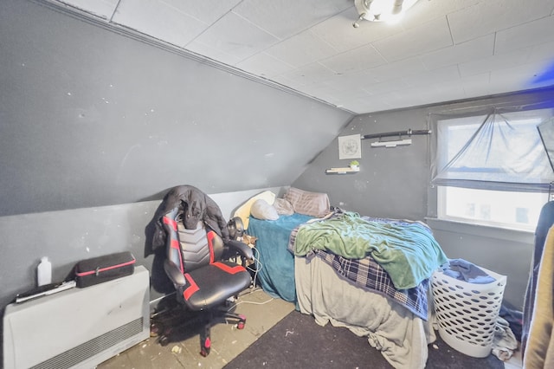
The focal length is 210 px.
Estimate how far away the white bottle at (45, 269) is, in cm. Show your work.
Edge pixels: (44, 256), (44, 285)
Physical size ≈ 22.1 cm
Size in the image = 285 - 256 = 29 px
Depth = focal length · physical size / size in the image = 210 · 22.1 / 29 = 160.0 cm
